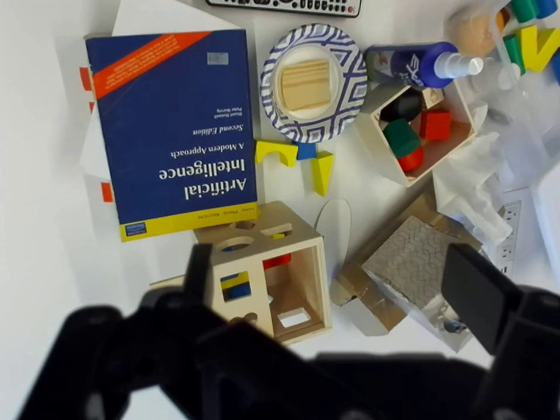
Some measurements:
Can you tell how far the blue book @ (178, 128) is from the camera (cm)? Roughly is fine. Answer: 51 centimetres
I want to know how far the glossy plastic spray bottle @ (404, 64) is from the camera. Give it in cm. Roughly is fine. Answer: 53 centimetres
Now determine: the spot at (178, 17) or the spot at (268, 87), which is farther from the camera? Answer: the spot at (268, 87)
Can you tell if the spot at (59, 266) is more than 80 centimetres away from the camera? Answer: nope
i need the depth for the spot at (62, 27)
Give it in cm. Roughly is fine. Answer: 48 centimetres
